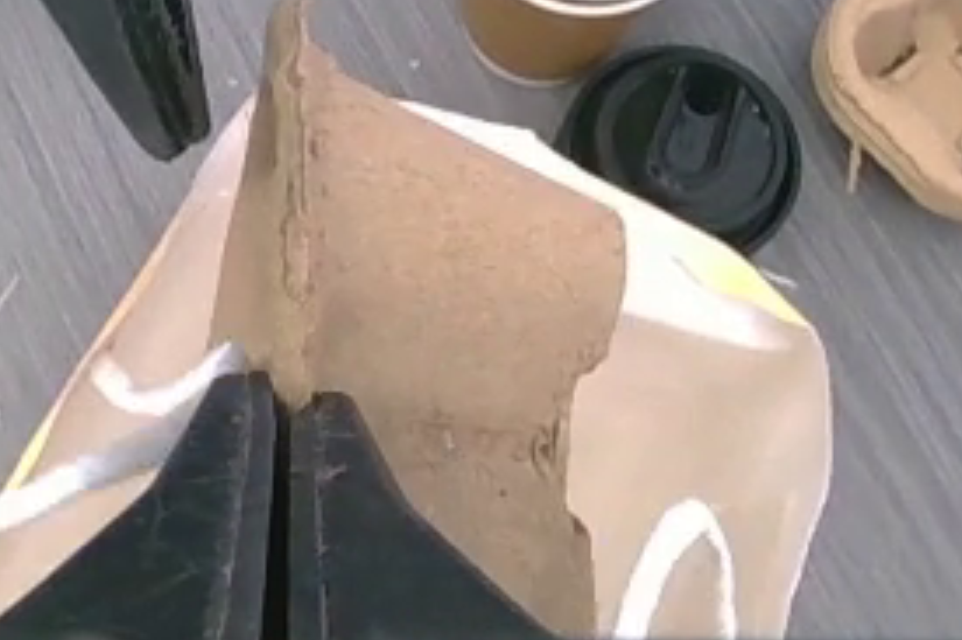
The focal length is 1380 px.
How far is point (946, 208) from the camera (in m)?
0.489
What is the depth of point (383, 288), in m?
0.156
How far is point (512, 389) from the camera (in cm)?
16.6
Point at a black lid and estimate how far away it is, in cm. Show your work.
Pixel: (687, 145)
Endpoints: (592, 78), (798, 190)
Size in the image = sqrt((798 - 592)^2 + (190 - 78)^2) = 234 px
Physical size ≈ 8.6 cm
Distance = focal length * physical size / size in the image = 1380 * 8.6 / 234 = 50.7 cm
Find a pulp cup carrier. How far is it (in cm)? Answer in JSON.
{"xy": [442, 285], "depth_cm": 16.0}
